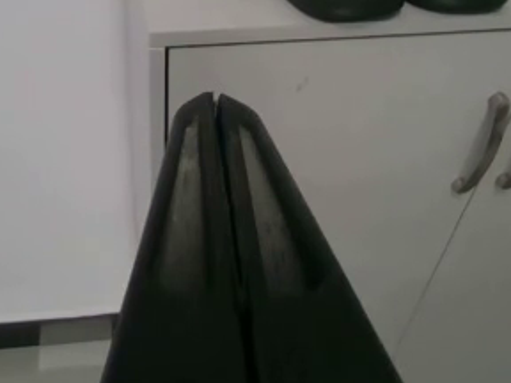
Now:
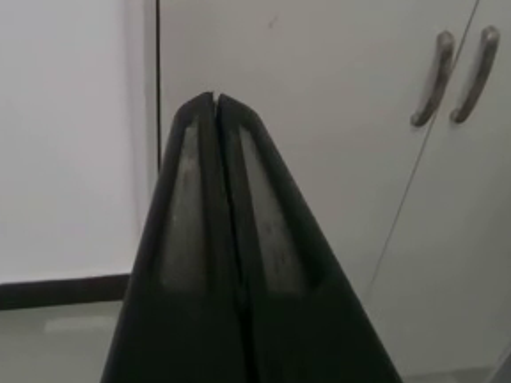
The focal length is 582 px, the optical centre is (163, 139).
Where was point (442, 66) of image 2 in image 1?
[495, 128]
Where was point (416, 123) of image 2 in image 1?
[458, 189]
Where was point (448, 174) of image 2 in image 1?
[488, 239]
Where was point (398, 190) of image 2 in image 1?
[432, 257]
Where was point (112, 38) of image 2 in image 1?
[111, 72]
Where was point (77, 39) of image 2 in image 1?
[72, 74]
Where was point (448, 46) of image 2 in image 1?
[502, 107]
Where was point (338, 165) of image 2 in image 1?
[367, 234]
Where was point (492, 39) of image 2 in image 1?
out of view
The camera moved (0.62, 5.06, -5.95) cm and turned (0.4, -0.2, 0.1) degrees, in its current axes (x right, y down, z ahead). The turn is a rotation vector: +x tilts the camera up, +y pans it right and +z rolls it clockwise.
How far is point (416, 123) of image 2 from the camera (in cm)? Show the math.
In image 1: (458, 189)
Lens distortion: small
Corrected for the turn = (458, 189) rotated by (-0.4, 0.2, -0.1) degrees = (461, 193)
Shift in y = 193 - 123 = 70 px
Pixels from centre = 193 - 139 = 54 px
Depth = (focal length * move down - pixels from centre * move ahead) / shift = (582 * 5.06 - 54 * (-5.95)) / 70 = (2944.92 - (-321.3)) / 70 = 3266.22 / 70 = 46.7 cm
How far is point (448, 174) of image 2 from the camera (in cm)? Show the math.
In image 1: (488, 239)
Lens distortion: small
Corrected for the turn = (488, 239) rotated by (-0.4, 0.2, -0.1) degrees = (491, 243)
Shift in y = 243 - 174 = 69 px
Pixels from centre = 243 - 139 = 104 px
Depth = (focal length * move down - pixels from centre * move ahead) / shift = (582 * 5.06 - 104 * (-5.95)) / 69 = (2944.92 - (-618.8)) / 69 = 3563.72 / 69 = 51.6 cm
